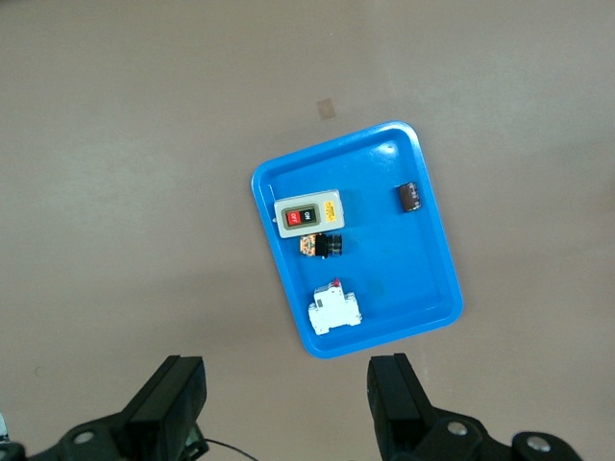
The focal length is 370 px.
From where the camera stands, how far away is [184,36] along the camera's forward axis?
1.922 feet

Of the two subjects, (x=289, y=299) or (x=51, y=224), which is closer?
(x=289, y=299)

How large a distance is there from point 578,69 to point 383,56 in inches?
11.53

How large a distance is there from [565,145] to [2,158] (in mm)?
922

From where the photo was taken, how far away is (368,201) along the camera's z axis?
1.970 feet

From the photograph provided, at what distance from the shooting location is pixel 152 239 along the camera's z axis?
0.631m

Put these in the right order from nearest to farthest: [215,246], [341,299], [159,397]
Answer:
[159,397], [341,299], [215,246]

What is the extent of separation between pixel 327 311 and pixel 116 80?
506mm

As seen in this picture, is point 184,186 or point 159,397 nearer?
point 159,397

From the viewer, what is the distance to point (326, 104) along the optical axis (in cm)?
58.7

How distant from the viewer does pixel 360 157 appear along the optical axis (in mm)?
594

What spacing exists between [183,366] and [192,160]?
0.470 meters

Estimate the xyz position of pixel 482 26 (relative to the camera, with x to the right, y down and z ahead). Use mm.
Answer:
(261, -316, 559)

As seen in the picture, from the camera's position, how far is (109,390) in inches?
26.46

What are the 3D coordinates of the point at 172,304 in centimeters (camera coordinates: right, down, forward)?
(-23.9, 12.2, 64.4)

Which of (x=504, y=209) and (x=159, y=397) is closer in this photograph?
(x=159, y=397)

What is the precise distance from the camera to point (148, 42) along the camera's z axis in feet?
1.936

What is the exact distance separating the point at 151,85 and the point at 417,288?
54.5 cm

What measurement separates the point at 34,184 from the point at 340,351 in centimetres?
59.1

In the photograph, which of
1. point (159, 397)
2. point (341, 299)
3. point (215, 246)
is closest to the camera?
point (159, 397)

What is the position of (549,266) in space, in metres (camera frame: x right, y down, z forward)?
(0.387, 0.052, 0.599)

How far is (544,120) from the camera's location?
1.873 feet

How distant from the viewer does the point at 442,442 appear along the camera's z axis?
4.98 inches
